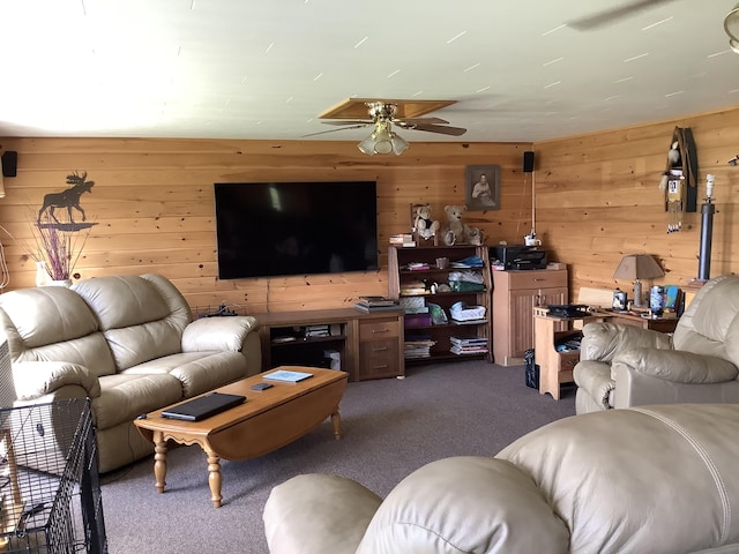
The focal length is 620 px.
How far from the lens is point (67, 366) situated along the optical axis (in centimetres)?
339

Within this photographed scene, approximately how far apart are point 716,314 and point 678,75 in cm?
136

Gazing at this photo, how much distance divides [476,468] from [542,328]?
4.29m

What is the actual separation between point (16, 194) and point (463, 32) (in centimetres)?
408

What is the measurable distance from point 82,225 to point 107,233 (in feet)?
0.67

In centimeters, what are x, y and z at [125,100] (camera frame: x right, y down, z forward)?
(-144, -104, 364)

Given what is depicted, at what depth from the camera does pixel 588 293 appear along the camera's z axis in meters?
5.66

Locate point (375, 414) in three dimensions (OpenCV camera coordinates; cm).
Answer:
(5, 101, 451)

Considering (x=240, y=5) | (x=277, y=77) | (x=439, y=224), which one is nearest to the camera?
(x=240, y=5)

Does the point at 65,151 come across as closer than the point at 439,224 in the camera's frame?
Yes

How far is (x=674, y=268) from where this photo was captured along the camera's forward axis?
4.80 m

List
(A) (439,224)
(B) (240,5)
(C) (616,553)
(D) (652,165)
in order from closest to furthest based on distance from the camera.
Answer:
(C) (616,553), (B) (240,5), (D) (652,165), (A) (439,224)

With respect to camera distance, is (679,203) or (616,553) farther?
(679,203)

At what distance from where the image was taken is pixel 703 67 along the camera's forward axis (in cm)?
314

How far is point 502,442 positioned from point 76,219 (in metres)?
3.81

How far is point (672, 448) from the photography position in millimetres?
866

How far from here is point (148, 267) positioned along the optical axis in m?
5.32

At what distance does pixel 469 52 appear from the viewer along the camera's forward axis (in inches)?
107

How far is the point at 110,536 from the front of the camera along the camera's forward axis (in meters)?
2.88

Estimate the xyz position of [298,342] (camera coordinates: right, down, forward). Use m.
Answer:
(-0.62, 0.57, 5.38)

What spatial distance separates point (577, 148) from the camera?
19.0ft

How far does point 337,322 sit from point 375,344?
405 millimetres

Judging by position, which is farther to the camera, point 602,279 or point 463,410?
point 602,279
